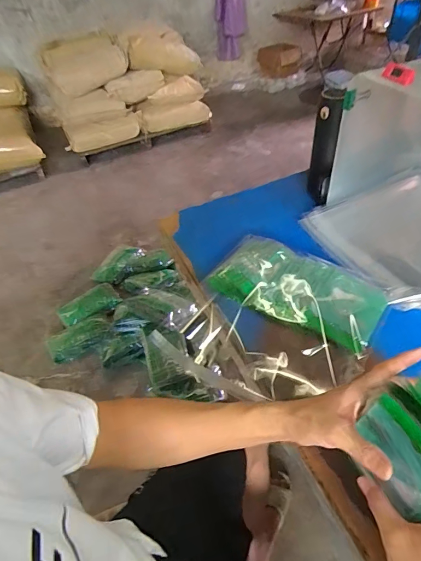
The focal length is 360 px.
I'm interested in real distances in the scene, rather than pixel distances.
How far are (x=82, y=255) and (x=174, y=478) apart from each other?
1.623 meters

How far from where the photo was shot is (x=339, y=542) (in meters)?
0.946

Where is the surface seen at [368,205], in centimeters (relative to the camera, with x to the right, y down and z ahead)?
(35.6, -16.8, 80.6)

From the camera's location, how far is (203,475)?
2.237 feet

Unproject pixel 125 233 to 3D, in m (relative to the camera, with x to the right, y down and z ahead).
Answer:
(-0.497, -0.277, 2.098)

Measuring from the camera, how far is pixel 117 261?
6.137 ft

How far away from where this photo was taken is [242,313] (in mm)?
625

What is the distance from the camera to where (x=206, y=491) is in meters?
0.676

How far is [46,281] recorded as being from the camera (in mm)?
1974

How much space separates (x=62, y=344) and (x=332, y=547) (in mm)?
1172

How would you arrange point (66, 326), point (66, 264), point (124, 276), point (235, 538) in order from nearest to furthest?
point (235, 538) < point (66, 326) < point (124, 276) < point (66, 264)

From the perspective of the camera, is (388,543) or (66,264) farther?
(66,264)

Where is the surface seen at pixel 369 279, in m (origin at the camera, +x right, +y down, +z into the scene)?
(0.277, -0.002, 0.624)

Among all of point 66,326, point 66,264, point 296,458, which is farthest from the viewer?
point 66,264

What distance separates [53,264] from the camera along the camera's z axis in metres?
2.045

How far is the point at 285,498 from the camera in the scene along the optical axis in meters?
1.010

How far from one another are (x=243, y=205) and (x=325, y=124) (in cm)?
24.9

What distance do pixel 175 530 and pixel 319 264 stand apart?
55.0 centimetres

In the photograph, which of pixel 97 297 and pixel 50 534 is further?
pixel 97 297

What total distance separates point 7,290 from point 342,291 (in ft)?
6.553

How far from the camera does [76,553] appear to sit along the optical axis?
316 millimetres

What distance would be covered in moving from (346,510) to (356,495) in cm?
2.2

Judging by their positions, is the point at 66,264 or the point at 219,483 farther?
the point at 66,264
